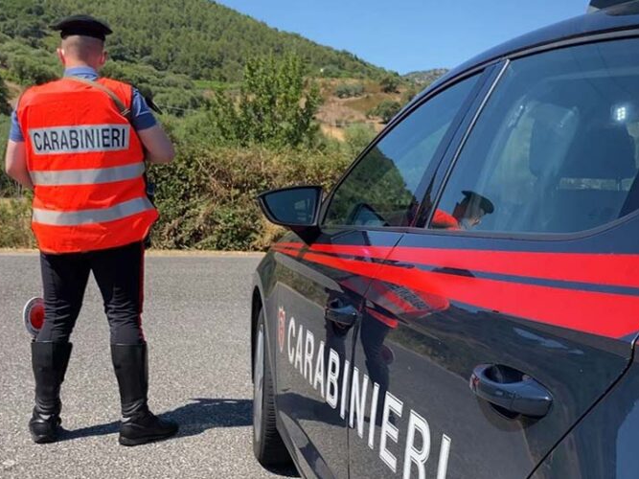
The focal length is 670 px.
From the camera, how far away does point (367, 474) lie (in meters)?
1.69

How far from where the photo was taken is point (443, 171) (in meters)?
1.86

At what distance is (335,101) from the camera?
213 feet

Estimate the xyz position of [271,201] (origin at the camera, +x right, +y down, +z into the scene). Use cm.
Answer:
(-20, -16, 280)

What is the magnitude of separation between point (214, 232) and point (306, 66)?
34.3 ft

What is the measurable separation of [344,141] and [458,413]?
17.6 m

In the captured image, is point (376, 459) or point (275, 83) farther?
point (275, 83)

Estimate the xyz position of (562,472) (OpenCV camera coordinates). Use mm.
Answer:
(359, 344, 990)

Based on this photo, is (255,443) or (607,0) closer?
(607,0)

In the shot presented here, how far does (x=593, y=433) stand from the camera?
96 cm

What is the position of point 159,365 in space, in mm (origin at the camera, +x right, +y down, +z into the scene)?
(-1191, 938, 4940)

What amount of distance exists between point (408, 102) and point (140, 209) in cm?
162

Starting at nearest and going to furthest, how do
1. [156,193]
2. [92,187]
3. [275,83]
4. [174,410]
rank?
[92,187], [174,410], [156,193], [275,83]

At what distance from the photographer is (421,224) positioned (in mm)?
1872

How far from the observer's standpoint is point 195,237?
38.0 ft

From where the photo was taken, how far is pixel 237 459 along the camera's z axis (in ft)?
11.3

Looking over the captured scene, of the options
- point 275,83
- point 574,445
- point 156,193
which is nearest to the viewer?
point 574,445

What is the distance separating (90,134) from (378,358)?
7.10 feet

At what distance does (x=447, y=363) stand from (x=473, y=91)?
850 millimetres

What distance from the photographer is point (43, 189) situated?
3.32 metres

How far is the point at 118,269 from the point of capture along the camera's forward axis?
3408 millimetres

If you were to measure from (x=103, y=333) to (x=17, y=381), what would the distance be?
4.16ft

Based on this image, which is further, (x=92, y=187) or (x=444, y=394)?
(x=92, y=187)
